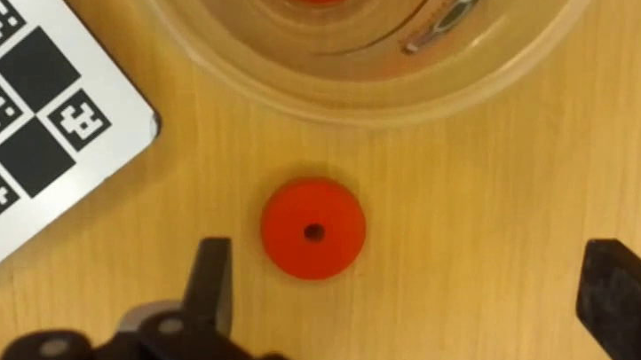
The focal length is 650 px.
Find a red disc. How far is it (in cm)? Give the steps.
Position in the image: (312, 223)
Edges: (261, 229), (365, 229)
Span in the image = 365 - 261 = 104 px
Real span ≈ 3.7 cm
Distance from the camera = focal length × real span / span in the image = 650 × 3.7 / 104 = 23.1 cm
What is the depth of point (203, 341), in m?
0.110
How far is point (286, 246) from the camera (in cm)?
23.0
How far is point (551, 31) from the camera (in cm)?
12.0
